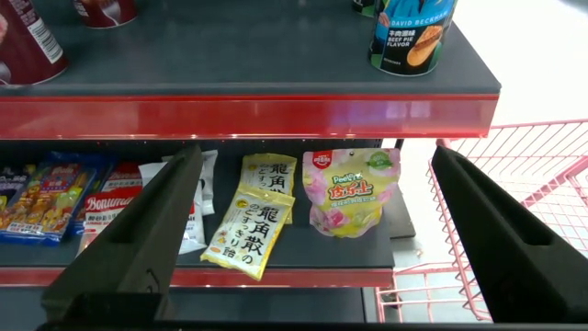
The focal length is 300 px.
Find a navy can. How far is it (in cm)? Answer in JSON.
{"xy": [413, 21], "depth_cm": 24.3}
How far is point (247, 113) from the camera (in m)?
0.27
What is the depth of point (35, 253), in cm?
62.5
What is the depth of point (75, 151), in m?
0.80
